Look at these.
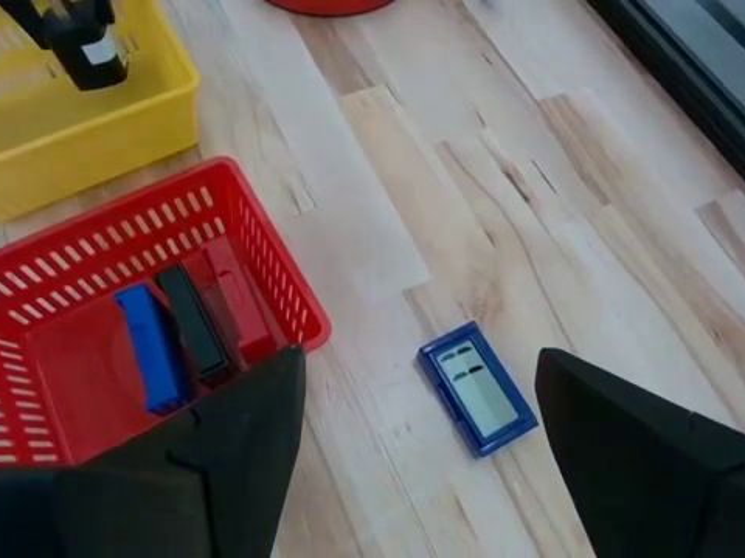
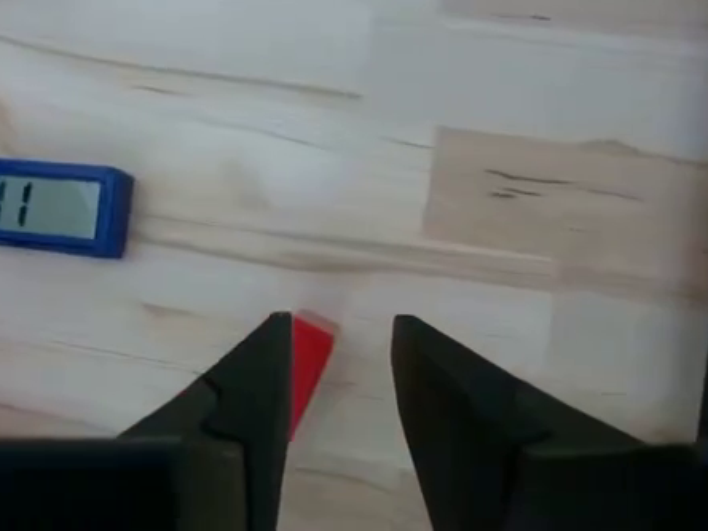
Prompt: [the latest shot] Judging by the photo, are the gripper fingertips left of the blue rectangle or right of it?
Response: right

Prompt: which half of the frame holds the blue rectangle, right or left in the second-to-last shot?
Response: right

